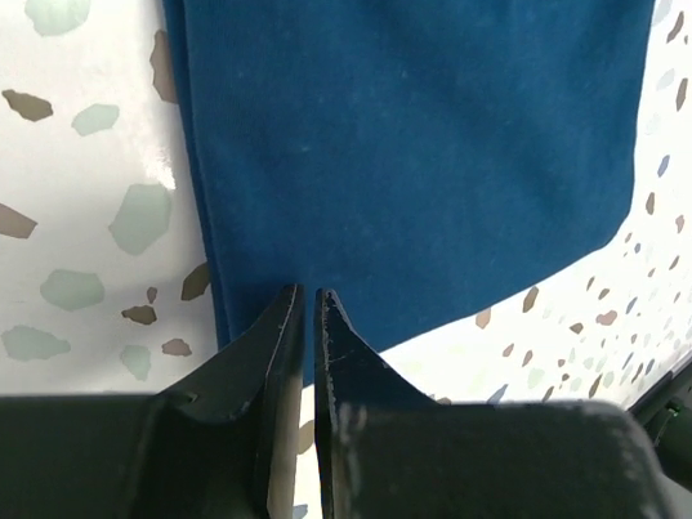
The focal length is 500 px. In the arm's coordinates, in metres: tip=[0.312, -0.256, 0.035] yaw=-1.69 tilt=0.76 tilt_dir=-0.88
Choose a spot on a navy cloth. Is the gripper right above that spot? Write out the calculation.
Navy cloth: at (410, 75)
Going straight down, the gripper lands at: (281, 275)
Gap right in the image ≈ 0.044 m
Gap up in the image ≈ 0.062 m
Image right, in the arm's axes = (cos(yaw), sin(yaw)) = (cos(-1.69), sin(-1.69)) = (-0.119, -0.993)
Image up, in the arm's axes = (-sin(yaw), cos(yaw)) = (0.993, -0.119)
Move = gap right · image right + gap up · image up = 0.044 · (-0.119, -0.993) + 0.062 · (0.993, -0.119) = (0.056, -0.051) m
Target = tip + move = (0.312, -0.256) + (0.056, -0.051) = (0.368, -0.307) m
Distance to move = √(0.056² + (-0.051)²) = 0.076 m
Lined up (within 0.02 m)? 0.076 ≥ 0.02, so no
